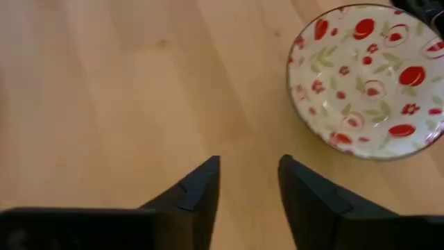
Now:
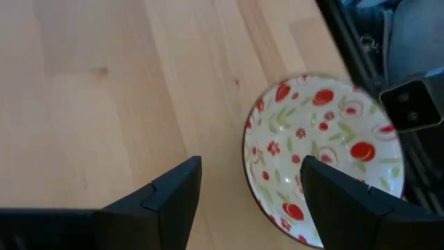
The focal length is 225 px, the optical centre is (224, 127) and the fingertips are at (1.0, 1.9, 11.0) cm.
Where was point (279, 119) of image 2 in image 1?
[320, 59]
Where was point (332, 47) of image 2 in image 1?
out of view
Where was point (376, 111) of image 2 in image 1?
[424, 29]
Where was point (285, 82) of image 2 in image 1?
[322, 16]
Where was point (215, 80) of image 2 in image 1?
[255, 33]
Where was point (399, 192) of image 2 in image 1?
out of view
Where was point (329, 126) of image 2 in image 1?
[374, 58]
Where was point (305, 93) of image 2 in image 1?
[344, 27]
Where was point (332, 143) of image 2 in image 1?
[378, 76]
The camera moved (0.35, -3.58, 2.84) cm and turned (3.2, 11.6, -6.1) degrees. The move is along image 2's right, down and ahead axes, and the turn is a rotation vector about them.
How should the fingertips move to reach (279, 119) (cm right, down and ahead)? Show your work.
Match in image 1: (320, 59)
Lens distortion: small
Without the rotation = (320, 59) rotated by (-3.2, -11.6, 6.1) degrees = (274, 84)
Disparity in y = 84 - 119 = -35 px
Pixels from centre = 84 - 127 = -43 px
Depth = (focal length * move down - pixels from centre * move ahead) / disparity = (225 * (-3.58) - (-43) * 2.84) / (-35) = (-805.5 - (-122.12)) / (-35) = -683.38 / (-35) = 19.5 cm
Right of the camera = (x - centre x) * depth / focal length = (279 - 224) * 19.5 / 225 = 4.8 cm
Down from the camera = (y - centre y) * depth / focal length = (119 - 127) * 19.5 / 225 = -0.7 cm
From the fingertips = (right, down, depth) - fingertips = (4.8, -0.7, 19.5) - (1.0, 1.9, 11.0) = (3.8, -2.6, 8.5) cm
Between the fingers? no
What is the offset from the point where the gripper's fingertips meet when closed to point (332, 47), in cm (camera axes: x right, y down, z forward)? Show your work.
Match in image 1: out of view, so can't triangulate
Depth ~ 24.1 cm
Right of the camera = (x - centre x) * depth / focal length = (332 - 224) * 24.1 / 225 = 11.6 cm
Down from the camera = (y - centre y) * depth / focal length = (47 - 127) * 24.1 / 225 = -8.6 cm
From the fingertips = (right, down, depth) - fingertips = (11.6, -8.6, 24.1) - (1.0, 1.9, 11.0) = (10.6, -10.5, 13.1) cm
Between the fingers? no
